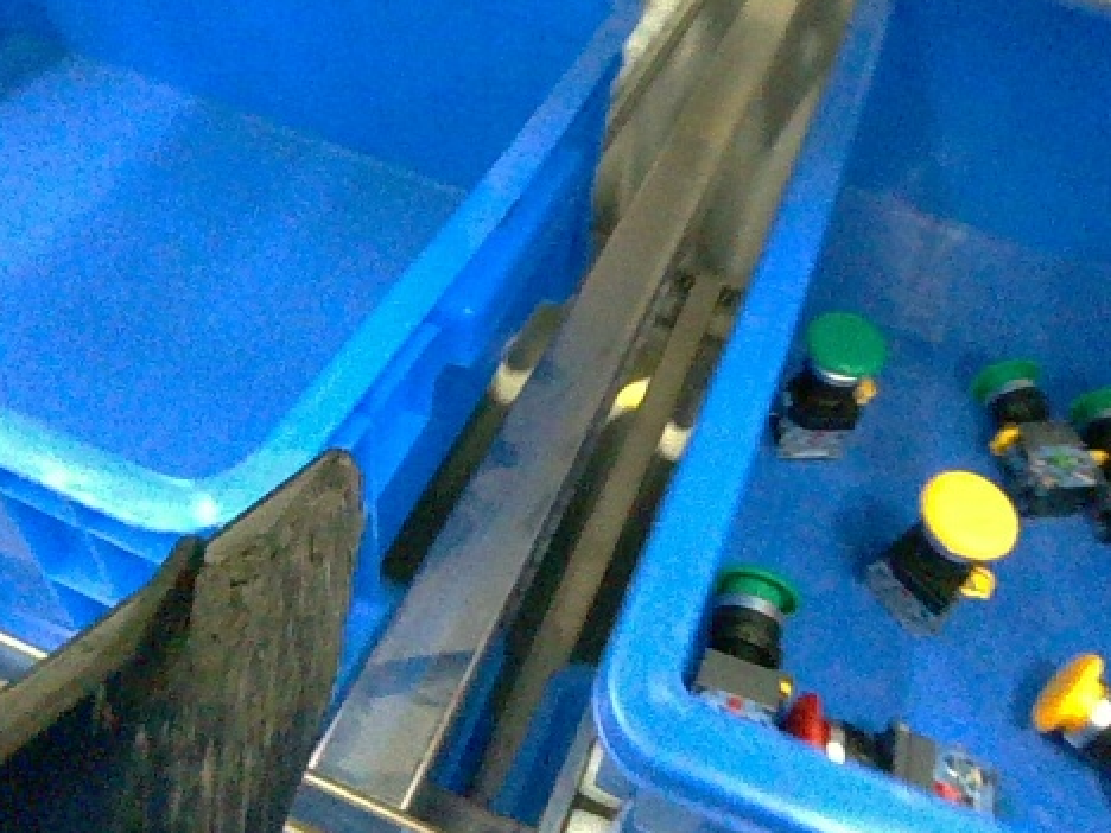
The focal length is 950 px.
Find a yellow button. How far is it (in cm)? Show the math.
Location: (965, 516)
Endpoints: (931, 478), (1006, 554)
Size in pixels = sqrt((1006 - 931)^2 + (554 - 478)^2) = 107 px
Physical size: about 4.2 cm
Depth = focal length * physical size / size in pixels = 950 * 4.2 / 107 = 37.3 cm
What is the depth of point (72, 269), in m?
0.48
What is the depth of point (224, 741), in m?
0.07
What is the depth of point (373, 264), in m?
0.52
